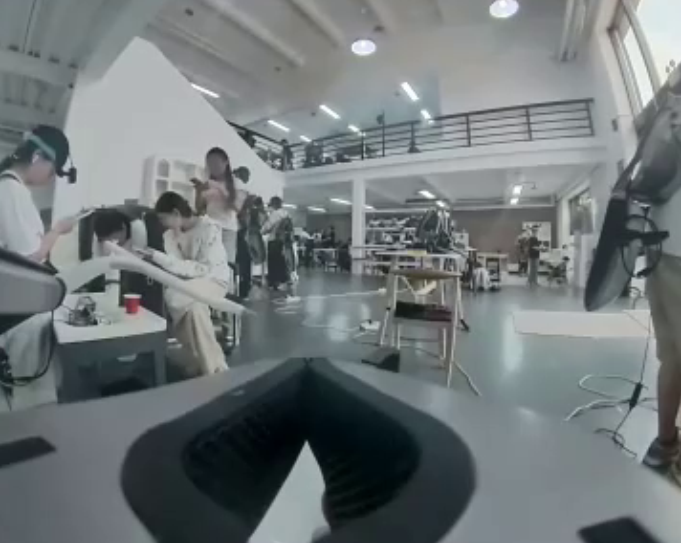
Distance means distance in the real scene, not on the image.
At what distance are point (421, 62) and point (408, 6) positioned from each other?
1.257 metres

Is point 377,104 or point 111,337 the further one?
point 377,104

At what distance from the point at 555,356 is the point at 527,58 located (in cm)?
569.8

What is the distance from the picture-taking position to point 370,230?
649.9 centimetres

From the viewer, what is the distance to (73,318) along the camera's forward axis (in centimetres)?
96.3

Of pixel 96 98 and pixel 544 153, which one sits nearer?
pixel 96 98

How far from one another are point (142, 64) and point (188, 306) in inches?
155.74

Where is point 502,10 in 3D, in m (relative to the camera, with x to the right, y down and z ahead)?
(2.832, -4.137, 3.329)

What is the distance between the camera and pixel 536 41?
4060mm

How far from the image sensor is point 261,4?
4.390 meters

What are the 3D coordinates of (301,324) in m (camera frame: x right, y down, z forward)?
(-0.379, 0.522, 2.859)

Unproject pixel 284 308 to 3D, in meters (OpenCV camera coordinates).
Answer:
(-0.656, 0.447, 3.399)

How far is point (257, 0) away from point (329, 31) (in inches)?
70.66

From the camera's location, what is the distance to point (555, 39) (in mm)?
3830

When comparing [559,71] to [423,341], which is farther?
[559,71]

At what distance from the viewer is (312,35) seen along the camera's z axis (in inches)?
215.02

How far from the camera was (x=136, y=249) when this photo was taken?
1.567 metres

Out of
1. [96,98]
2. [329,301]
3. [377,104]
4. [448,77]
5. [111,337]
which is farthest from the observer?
[377,104]

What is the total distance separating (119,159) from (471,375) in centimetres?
420.5

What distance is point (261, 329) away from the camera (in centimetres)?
261.0

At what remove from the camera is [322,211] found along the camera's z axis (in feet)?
22.748

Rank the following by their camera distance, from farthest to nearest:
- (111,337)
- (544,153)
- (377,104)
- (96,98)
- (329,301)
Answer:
1. (377,104)
2. (544,153)
3. (329,301)
4. (96,98)
5. (111,337)

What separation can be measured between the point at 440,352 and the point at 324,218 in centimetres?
533.5
